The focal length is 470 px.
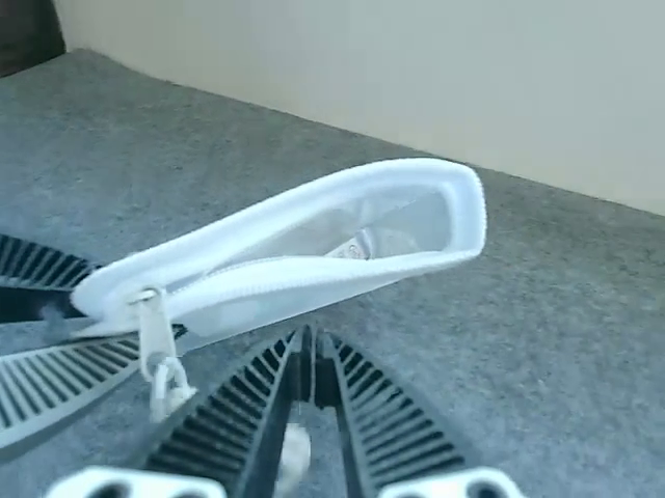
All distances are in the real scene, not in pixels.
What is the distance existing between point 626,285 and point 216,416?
342 millimetres

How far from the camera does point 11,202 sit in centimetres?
39.0

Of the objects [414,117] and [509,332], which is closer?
[509,332]

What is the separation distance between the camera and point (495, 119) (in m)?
0.436

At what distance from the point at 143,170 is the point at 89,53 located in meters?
0.331

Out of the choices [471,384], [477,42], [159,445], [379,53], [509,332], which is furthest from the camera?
[379,53]

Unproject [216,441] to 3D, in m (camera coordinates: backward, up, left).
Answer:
(-0.087, -0.035, 0.024)

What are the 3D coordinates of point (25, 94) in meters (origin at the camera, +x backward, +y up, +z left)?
(-0.549, 0.182, 0.375)

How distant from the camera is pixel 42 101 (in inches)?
21.21

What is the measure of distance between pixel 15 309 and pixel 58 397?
0.038 meters

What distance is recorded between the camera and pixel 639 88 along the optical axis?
0.367 m

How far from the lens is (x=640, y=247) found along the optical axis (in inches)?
14.91

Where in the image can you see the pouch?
(313,244)

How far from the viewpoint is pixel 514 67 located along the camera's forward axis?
40.3cm

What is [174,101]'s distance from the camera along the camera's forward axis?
550mm

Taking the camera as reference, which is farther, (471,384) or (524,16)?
(524,16)

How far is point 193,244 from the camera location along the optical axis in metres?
0.135

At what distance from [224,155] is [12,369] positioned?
366mm
